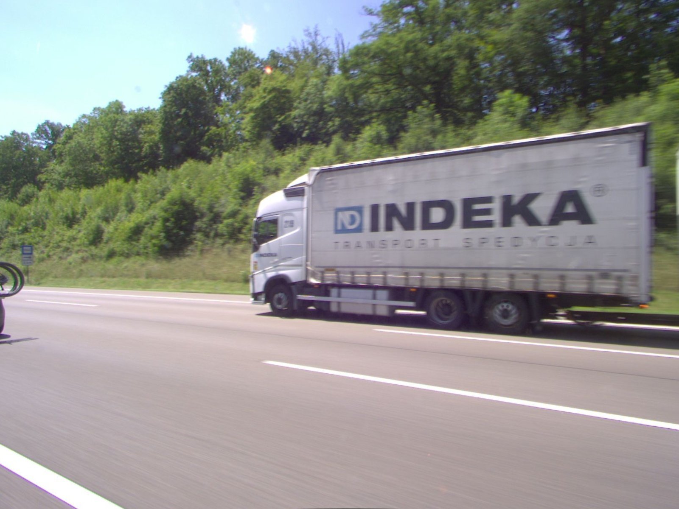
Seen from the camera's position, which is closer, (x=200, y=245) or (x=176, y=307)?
(x=176, y=307)

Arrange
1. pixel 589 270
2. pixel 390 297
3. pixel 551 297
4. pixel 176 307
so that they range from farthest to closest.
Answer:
1. pixel 176 307
2. pixel 390 297
3. pixel 551 297
4. pixel 589 270

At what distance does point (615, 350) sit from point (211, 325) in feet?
28.2

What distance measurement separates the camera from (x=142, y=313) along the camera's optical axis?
1331 centimetres

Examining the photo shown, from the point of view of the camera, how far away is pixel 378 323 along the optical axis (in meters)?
10.9

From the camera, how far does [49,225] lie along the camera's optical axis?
164 feet

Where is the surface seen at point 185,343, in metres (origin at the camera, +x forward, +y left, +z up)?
(8.15, 3.01, -1.67)

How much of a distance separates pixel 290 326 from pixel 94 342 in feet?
13.5

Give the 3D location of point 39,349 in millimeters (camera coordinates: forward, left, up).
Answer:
(7616, 5441, -1657)

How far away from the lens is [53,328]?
1016cm

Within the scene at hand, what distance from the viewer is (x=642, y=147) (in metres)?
7.58

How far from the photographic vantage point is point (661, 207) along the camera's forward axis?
741 centimetres

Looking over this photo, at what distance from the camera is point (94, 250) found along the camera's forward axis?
40109 mm

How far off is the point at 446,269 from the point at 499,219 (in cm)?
155

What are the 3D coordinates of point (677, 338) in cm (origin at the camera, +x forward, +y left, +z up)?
(838, -692, -166)

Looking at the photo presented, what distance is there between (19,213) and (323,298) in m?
62.0

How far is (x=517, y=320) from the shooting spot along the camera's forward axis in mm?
8713

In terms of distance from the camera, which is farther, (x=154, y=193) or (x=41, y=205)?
(x=41, y=205)

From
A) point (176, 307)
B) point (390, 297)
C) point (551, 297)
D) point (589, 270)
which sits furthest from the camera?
point (176, 307)

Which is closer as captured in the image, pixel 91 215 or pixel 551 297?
pixel 551 297

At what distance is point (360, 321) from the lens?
11078 mm

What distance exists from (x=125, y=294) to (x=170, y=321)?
12601 millimetres

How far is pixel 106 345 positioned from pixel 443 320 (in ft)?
26.2
